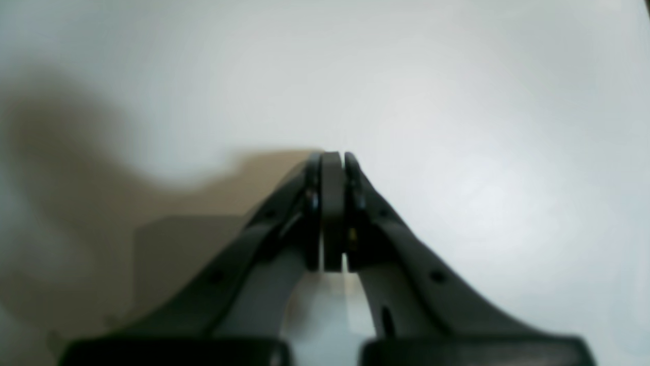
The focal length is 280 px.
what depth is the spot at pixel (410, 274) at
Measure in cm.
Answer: About 6.2 cm
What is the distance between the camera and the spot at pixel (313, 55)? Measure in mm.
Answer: About 146 mm
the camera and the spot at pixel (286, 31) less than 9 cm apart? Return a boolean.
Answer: False
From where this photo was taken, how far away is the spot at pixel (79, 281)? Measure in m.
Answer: About 0.137 m
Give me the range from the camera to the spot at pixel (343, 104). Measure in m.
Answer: About 0.145 m
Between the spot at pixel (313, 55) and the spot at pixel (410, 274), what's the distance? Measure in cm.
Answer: About 12.3 cm
